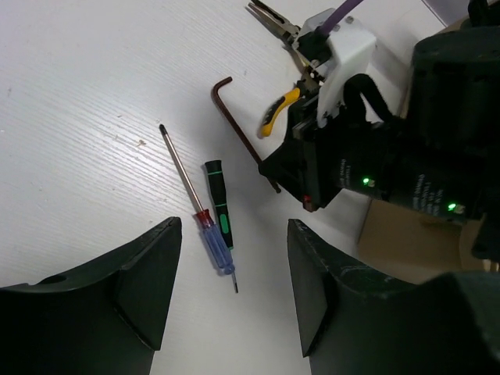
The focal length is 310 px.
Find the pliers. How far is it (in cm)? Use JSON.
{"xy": [276, 23], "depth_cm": 38.5}
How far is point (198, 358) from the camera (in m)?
0.31
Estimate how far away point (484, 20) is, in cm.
37.9
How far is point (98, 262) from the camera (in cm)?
9.0
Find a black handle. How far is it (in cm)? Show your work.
Location: (214, 167)
Edge pixels: (212, 161), (228, 248)
Apparent span = √((228 - 212)² + (248 - 161)²) = 88 px
True span ≈ 9.5 cm
Distance from the camera = focal length · true span / apparent span = 310 · 9.5 / 88 = 33.5 cm
